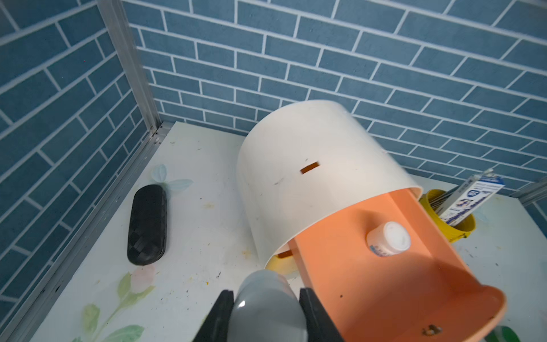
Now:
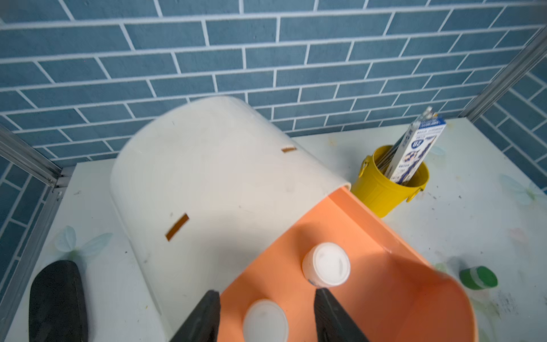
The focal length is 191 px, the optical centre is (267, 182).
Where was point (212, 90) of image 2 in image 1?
[302, 99]
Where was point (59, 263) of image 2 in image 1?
[157, 186]
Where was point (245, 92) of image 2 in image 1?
hidden
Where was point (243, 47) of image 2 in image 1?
[342, 75]
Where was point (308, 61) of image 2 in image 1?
[389, 102]
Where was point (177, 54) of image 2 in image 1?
[291, 65]
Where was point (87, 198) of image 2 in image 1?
[178, 149]
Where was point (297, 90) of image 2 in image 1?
[369, 121]
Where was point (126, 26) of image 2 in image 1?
[267, 36]
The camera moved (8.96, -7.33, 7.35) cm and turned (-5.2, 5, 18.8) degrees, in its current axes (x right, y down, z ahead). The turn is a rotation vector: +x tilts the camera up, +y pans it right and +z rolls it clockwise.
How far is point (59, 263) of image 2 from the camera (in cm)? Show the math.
Same point in image 1: (157, 186)
Lens distortion: small, but non-square pixels can throw off triangulation
Depth by eye ≈ 32.8 cm
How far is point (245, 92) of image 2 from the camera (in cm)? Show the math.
Same point in image 1: hidden, so can't triangulate
Depth by eye ≈ 42.7 cm
